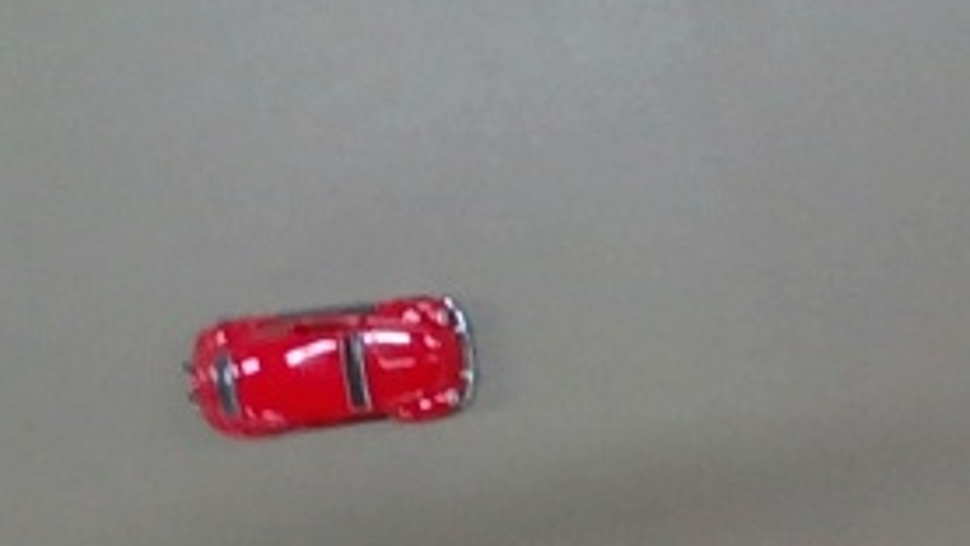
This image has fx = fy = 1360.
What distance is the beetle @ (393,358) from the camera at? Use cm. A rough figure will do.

51 cm.

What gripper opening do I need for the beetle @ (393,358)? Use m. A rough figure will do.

0.04 m.

